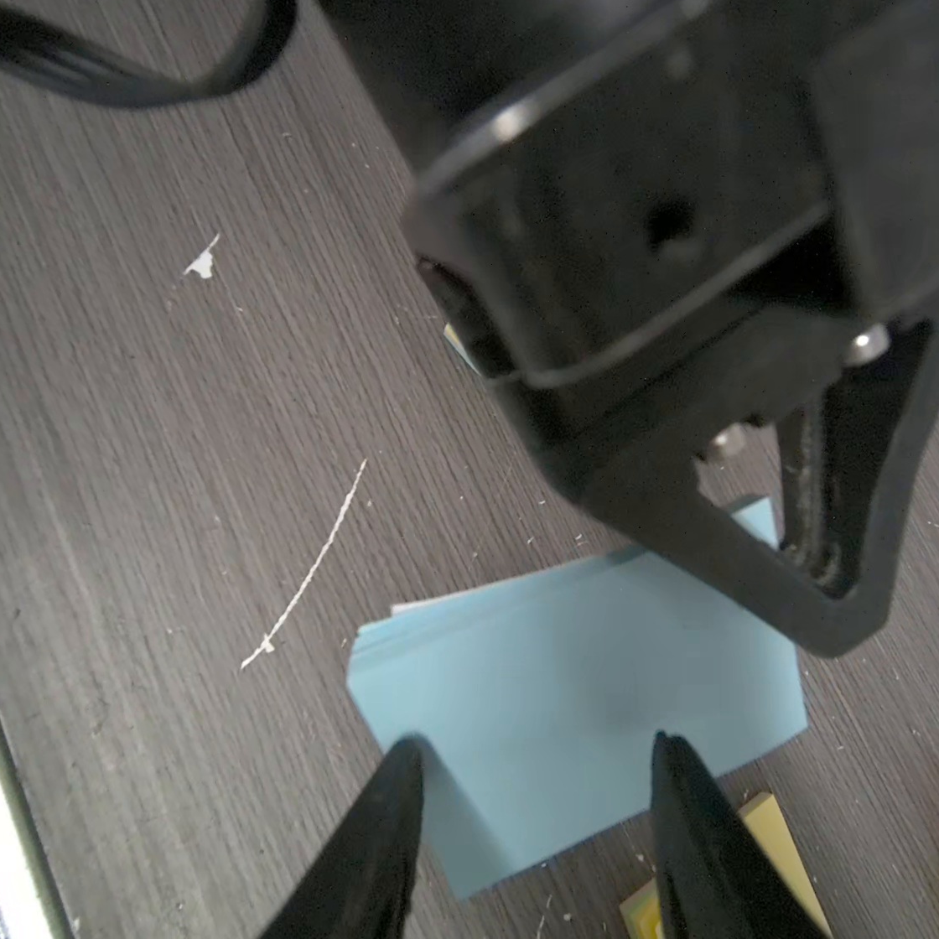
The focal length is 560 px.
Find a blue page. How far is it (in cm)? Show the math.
Location: (565, 661)
Edge pixels: (527, 576), (640, 810)
Span in the image = √((640 - 527)² + (810 - 576)²) = 260 px
Actual span ≈ 4.8 cm
Depth = focal length × actual span / span in the image = 560 × 4.8 / 260 = 10.3 cm
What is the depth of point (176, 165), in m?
0.229
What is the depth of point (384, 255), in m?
0.247
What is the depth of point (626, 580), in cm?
9.7
